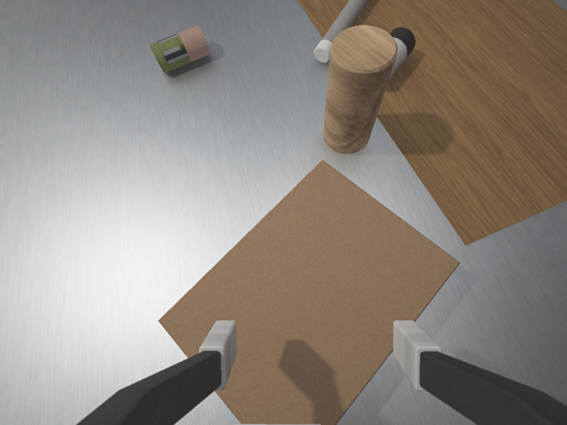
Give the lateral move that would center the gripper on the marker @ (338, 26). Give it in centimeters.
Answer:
Roughly 3.5 centimeters to the right for the marker @ (338, 26).
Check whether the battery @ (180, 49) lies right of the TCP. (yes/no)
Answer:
no
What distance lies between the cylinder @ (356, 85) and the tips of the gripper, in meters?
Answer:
Around 0.144 meters, I'd say.
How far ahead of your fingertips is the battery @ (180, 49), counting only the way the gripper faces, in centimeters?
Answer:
15.1 centimeters ahead.
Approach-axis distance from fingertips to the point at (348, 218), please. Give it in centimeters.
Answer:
That'd be 6.3 centimeters.
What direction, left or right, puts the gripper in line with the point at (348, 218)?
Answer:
I'm going with right.
